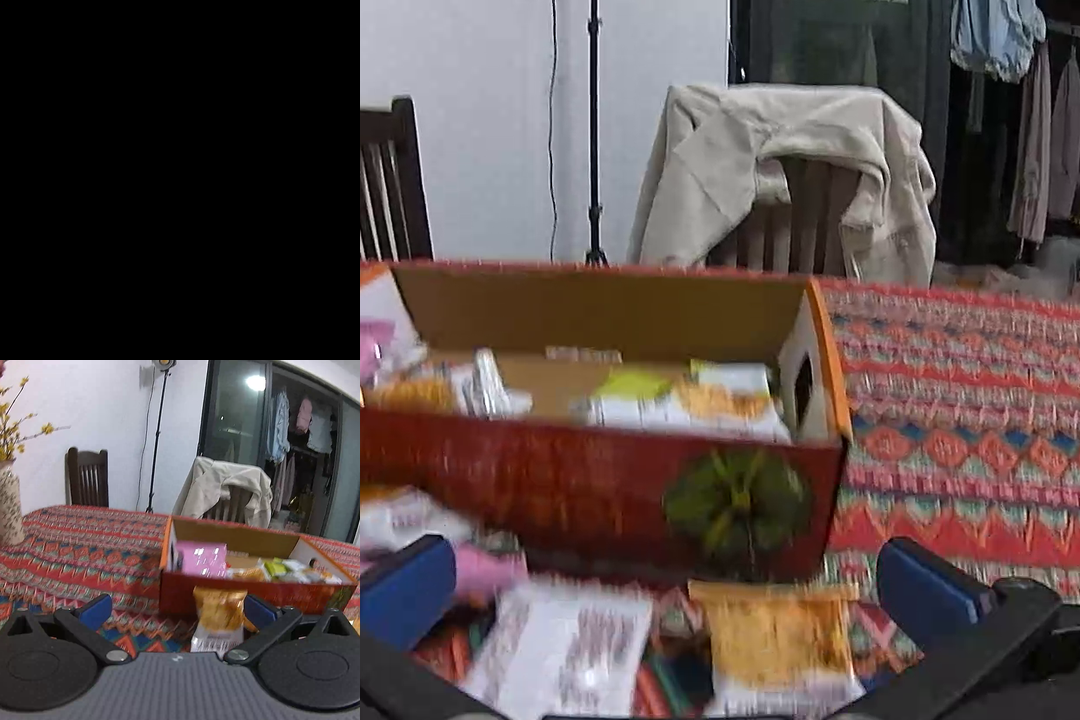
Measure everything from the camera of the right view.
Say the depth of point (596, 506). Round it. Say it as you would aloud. ten inches
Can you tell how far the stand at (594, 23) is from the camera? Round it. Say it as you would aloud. sixty-five inches
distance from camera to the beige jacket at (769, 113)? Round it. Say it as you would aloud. forty-five inches
